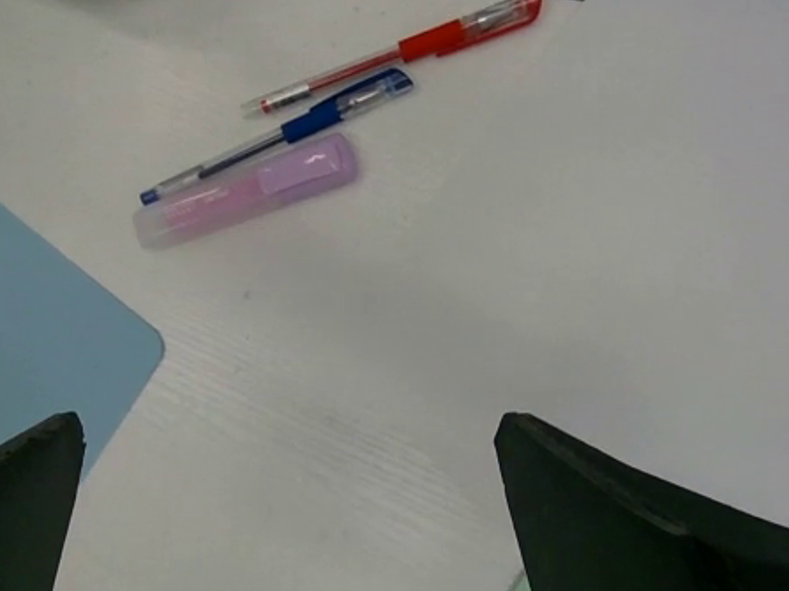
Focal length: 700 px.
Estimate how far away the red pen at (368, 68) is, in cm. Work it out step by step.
Real size ≈ 14.4 cm
Endpoints: (248, 114), (540, 3)
Apparent size = sqrt((540 - 248)^2 + (114 - 3)^2) = 312 px
Distance from the camera = focal length * real size / apparent size = 700 * 14.4 / 312 = 32.3 cm
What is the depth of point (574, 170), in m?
0.308
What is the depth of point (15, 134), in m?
0.393
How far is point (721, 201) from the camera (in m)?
0.290
